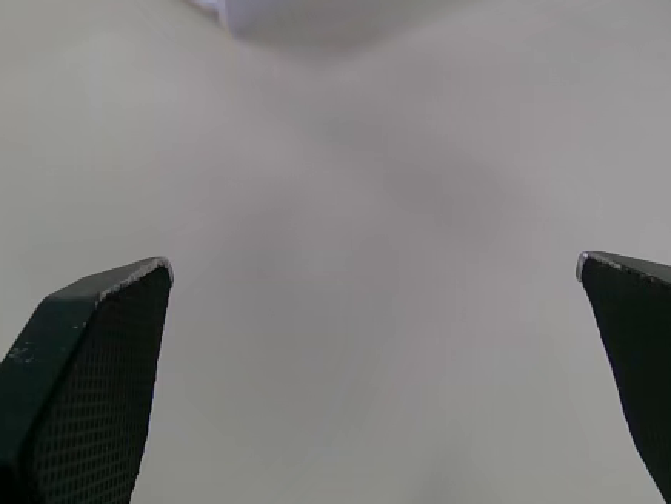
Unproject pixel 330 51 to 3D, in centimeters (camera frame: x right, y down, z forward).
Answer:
(-0.2, -8.1, 24.1)

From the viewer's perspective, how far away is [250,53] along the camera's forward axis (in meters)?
0.239

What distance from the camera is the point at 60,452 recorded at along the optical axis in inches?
2.43

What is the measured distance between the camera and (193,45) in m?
0.240

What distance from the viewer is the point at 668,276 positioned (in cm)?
8.1

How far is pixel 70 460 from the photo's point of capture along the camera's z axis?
6.4cm

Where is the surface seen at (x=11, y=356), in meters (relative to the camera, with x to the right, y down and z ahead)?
(-0.035, 0.011, 0.064)

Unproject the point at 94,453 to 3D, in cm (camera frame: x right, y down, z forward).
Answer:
(-2.8, 2.3, 6.9)

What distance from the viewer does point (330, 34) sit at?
0.806 feet

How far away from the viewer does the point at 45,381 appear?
6.2cm

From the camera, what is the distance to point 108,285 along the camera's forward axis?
79mm

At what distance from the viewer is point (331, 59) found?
0.783ft
